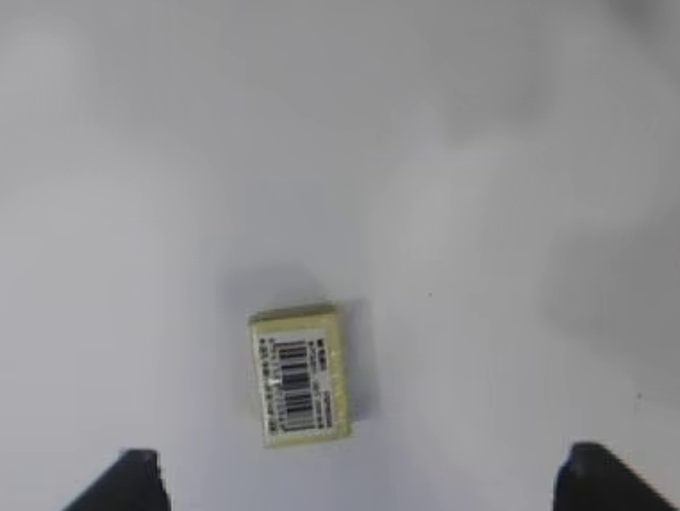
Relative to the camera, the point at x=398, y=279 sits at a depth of 220 millimeters.
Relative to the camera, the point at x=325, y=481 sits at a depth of 228 millimeters.
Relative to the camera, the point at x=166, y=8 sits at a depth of 212 millimeters.
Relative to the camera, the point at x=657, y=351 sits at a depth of 222 millimeters.
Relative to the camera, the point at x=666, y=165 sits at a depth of 216 millimeters.
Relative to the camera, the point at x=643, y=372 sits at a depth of 223 millimeters.
